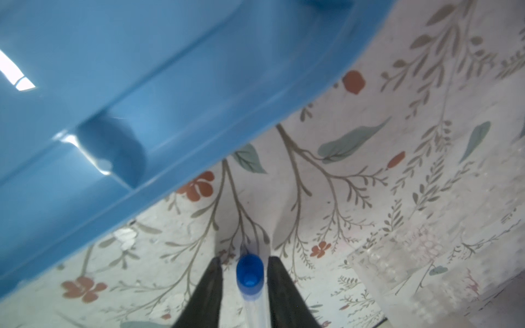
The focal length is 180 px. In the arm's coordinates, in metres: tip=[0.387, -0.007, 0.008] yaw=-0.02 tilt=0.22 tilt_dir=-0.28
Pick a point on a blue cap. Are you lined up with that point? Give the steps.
Blue cap: at (250, 267)
Going straight down, the gripper lands at: (245, 268)
Error right in the picture ≈ 0.003 m
Error up in the picture ≈ -0.001 m
Picture right, in the arm's axes = (cos(yaw), sin(yaw)) = (cos(-0.02), sin(-0.02)) = (1.000, -0.020)
Picture up, in the arm's axes = (-sin(yaw), cos(yaw)) = (0.020, 1.000)
Move = error right · picture right + error up · picture up = 0.003 · (1.000, -0.020) + (-0.001) · (0.020, 1.000) = (0.003, -0.001) m
Goal = tip + move = (0.387, -0.007) + (0.003, -0.001) = (0.390, -0.008) m
Distance to move = √(0.003² + (-0.001)²) = 0.003 m
Lined up (within 0.02 m)? 0.003 < 0.02, so yes
